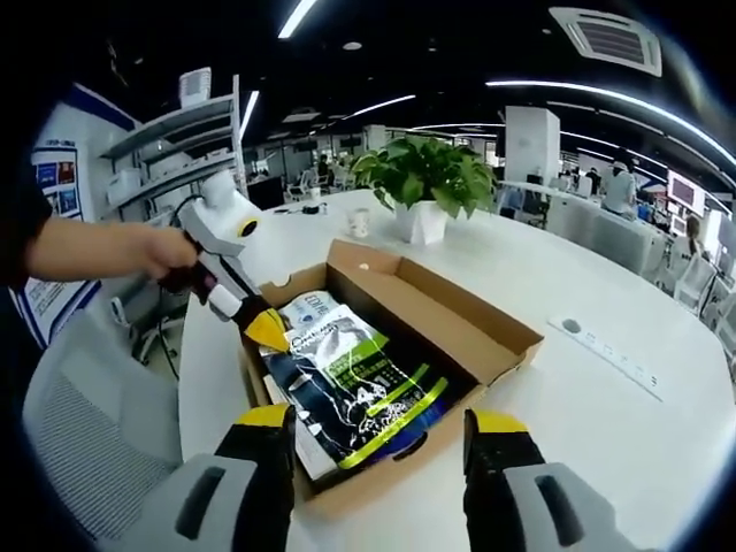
camera depth of pixel (334,278): 36 cm
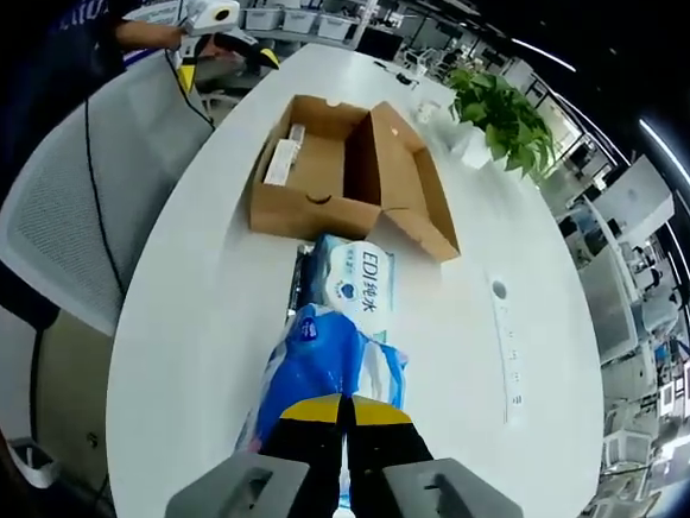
camera depth of pixel (358,227): 31 cm
